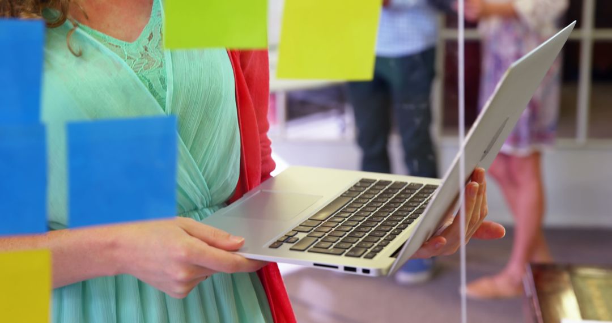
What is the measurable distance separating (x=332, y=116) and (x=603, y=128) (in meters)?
0.96

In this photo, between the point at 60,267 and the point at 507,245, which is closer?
the point at 60,267

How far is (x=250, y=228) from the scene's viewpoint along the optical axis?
64cm

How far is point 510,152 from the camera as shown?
2.08 m

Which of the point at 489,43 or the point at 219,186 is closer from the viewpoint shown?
the point at 219,186

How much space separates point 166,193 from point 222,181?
0.74 ft

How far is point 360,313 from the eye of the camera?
2.03 m

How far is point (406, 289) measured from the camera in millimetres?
2195

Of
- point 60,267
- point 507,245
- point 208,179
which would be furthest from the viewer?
point 507,245

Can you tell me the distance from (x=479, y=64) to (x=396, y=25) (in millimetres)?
625

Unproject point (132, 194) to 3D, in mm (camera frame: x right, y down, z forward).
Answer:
(-114, 22, 477)

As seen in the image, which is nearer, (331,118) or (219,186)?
(219,186)

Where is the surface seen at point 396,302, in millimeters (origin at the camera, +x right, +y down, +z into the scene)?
(263, 408, 2102)

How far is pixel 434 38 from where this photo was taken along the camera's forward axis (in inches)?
82.2

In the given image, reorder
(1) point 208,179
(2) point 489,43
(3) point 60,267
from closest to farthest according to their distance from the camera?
(3) point 60,267, (1) point 208,179, (2) point 489,43

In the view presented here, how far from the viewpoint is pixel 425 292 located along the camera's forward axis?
2162 mm

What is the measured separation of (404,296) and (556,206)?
32.1 inches

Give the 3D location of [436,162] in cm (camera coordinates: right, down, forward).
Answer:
(41, 0, 230)

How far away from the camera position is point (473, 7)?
2100mm

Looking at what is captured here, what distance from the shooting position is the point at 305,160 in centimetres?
274

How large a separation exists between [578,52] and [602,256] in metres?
0.70

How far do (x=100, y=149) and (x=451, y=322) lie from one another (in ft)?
5.46

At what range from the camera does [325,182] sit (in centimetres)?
78
